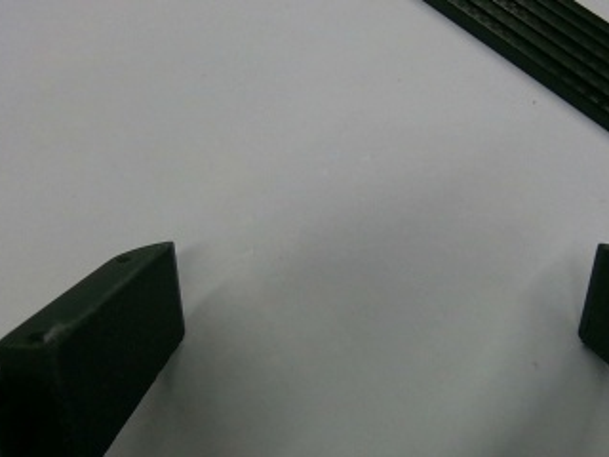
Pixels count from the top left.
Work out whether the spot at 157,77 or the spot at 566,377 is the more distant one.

spot at 157,77

